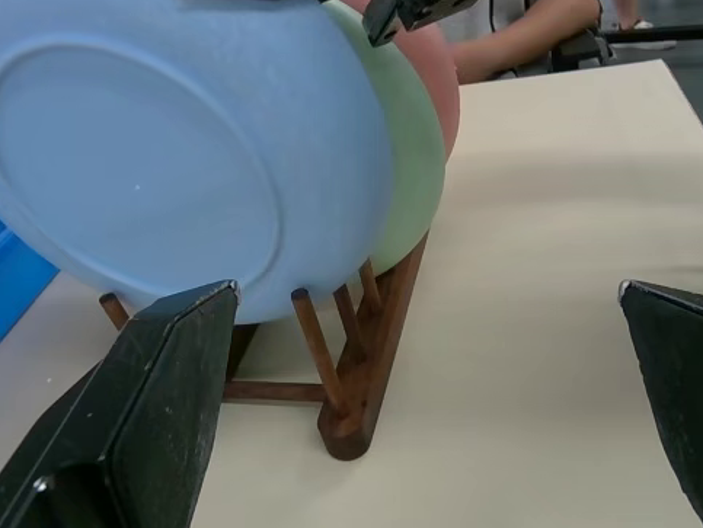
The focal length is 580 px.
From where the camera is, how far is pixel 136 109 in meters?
0.193

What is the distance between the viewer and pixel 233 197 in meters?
0.209

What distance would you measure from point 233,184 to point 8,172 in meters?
0.098

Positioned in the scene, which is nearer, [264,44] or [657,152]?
[264,44]

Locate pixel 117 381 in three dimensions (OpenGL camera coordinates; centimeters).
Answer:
(-2.7, -1.4, -6.8)

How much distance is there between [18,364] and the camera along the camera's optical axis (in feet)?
1.296

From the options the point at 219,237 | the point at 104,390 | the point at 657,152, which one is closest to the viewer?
the point at 104,390

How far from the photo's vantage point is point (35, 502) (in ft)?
0.184

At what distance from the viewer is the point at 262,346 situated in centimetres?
33.8

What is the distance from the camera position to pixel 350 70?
18.5 centimetres

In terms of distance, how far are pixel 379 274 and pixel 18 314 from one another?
0.277 meters

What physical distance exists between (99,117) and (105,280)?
0.092 meters

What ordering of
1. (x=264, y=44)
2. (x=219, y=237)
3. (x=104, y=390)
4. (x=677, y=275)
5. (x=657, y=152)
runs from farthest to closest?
(x=657, y=152) → (x=677, y=275) → (x=219, y=237) → (x=264, y=44) → (x=104, y=390)

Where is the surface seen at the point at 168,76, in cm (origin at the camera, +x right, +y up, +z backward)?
(-5.5, 5.7, -17.7)

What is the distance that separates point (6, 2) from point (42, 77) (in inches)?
0.94

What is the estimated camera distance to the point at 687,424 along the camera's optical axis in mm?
79

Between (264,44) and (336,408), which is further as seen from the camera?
(336,408)

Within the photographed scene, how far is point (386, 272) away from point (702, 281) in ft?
0.596

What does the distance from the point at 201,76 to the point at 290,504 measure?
185mm

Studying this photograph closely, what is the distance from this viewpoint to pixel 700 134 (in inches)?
16.74

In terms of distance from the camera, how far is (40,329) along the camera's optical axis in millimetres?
421

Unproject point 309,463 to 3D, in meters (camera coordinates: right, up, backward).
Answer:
(-0.020, -0.095, -0.272)

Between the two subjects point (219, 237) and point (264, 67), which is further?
point (219, 237)
